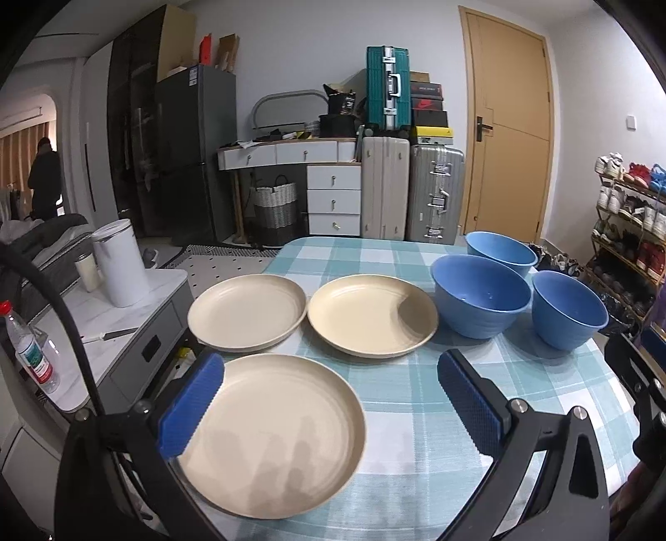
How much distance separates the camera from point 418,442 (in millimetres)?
212

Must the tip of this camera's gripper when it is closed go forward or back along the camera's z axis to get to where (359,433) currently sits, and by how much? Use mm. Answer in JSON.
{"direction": "forward", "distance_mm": 81}

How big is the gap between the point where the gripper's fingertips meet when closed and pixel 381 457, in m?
0.167

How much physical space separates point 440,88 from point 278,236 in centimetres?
158.9

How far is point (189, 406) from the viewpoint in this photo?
0.241ft

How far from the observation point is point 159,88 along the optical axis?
1.245 m

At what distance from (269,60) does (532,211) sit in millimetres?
2694

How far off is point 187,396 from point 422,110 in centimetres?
180.6

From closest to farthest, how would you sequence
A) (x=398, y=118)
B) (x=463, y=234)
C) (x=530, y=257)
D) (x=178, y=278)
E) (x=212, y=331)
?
(x=212, y=331) < (x=530, y=257) < (x=178, y=278) < (x=398, y=118) < (x=463, y=234)

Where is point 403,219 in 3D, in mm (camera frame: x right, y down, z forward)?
(472, -372, 1585)

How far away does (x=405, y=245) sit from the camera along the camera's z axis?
0.659 m

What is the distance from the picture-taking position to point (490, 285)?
15.00 inches

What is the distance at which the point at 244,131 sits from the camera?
1847mm

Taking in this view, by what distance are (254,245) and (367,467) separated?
5.818 ft

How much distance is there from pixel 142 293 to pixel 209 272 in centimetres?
91.8

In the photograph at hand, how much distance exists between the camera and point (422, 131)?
54.41 inches

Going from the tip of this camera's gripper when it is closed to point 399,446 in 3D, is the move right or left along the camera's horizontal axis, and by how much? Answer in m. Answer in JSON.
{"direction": "right", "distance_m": 0.070}

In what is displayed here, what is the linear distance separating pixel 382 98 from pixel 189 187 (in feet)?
4.902

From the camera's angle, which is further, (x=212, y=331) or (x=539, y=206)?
(x=539, y=206)

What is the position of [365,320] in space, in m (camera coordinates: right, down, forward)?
(0.054, 0.068, 0.387)

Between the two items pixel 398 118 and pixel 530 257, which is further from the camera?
pixel 398 118

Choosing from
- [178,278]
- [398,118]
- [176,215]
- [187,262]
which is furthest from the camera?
[176,215]

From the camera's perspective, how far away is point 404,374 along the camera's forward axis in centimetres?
29.7

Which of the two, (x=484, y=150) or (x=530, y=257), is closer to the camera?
(x=530, y=257)

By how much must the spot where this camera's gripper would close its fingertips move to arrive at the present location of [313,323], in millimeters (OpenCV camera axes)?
(-23, 31, 219)

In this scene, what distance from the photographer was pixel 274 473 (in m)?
0.183

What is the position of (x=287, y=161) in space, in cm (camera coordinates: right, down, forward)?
(-28.1, -73.7, 151.3)
